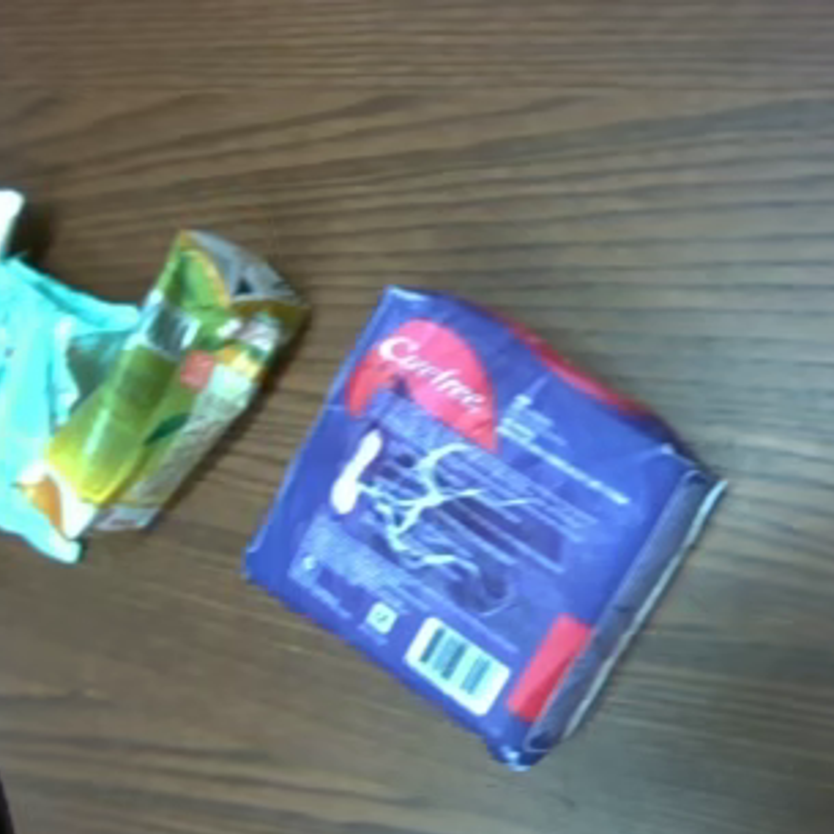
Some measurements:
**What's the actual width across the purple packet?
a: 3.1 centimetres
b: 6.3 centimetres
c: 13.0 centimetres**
c

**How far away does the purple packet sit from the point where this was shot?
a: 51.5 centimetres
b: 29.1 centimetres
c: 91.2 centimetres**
b

